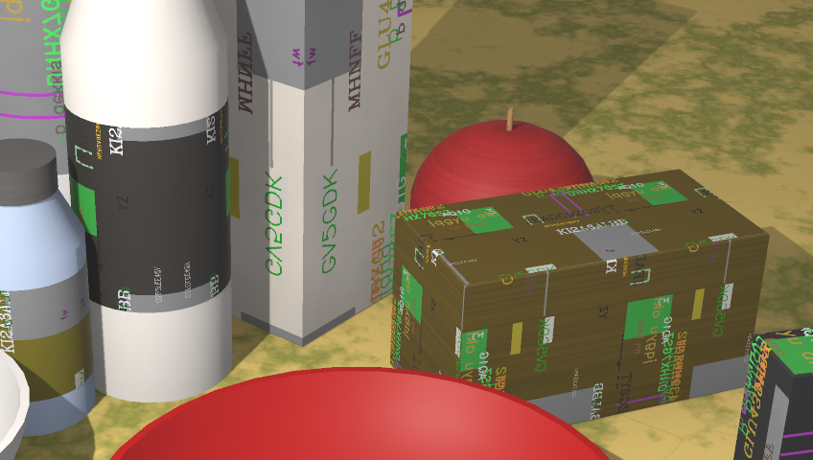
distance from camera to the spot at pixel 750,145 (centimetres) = 84
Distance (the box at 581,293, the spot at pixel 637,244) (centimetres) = 3
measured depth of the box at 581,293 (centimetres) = 56
